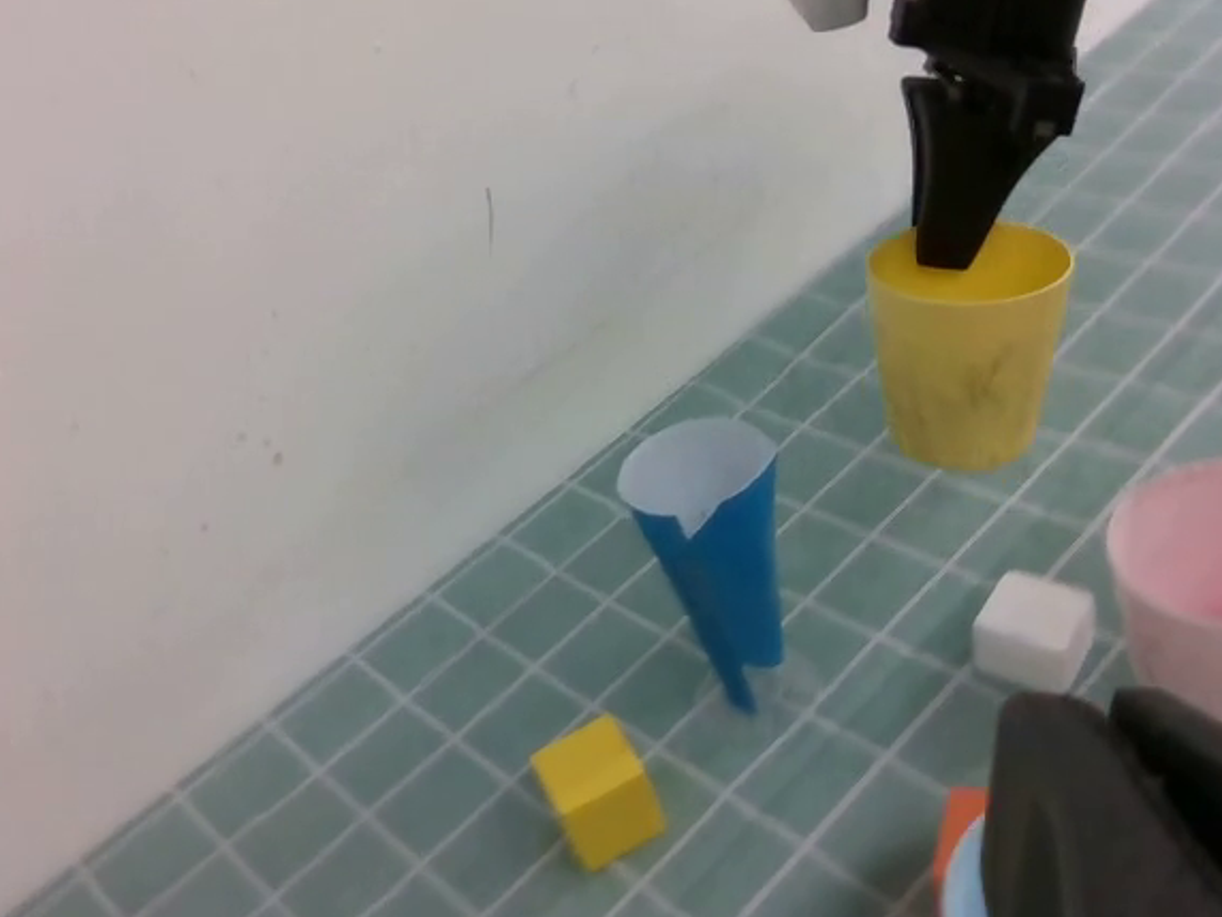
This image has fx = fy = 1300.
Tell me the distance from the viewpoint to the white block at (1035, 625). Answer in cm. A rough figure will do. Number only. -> 52
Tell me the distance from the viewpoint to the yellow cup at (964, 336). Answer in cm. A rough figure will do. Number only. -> 57
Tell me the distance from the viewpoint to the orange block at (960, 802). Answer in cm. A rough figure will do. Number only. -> 44
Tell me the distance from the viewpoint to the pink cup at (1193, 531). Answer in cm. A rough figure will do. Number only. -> 49
